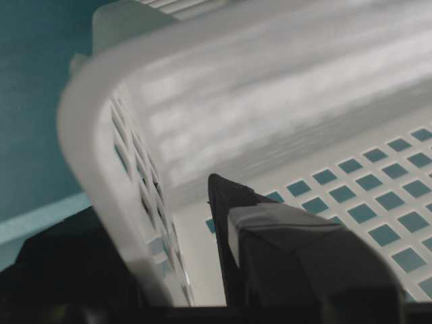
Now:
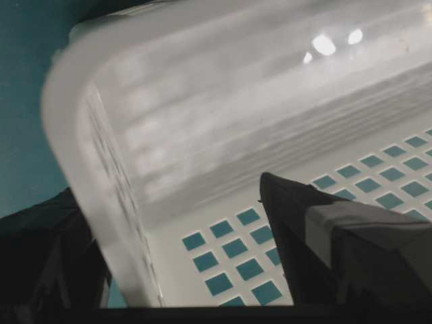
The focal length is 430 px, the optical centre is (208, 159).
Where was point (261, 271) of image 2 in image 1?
hidden
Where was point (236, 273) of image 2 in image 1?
hidden
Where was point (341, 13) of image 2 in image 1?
out of view
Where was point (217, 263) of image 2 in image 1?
hidden
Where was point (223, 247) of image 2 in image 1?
hidden
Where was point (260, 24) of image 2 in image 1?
out of view
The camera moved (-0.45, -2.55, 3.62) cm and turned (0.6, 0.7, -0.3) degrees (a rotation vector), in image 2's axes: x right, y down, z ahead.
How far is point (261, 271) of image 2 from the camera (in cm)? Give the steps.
Match in image 1: hidden, so can't triangulate
Estimated depth: about 19.5 cm
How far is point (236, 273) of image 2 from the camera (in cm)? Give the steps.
Match in image 1: hidden, so can't triangulate
Estimated depth: about 19.6 cm
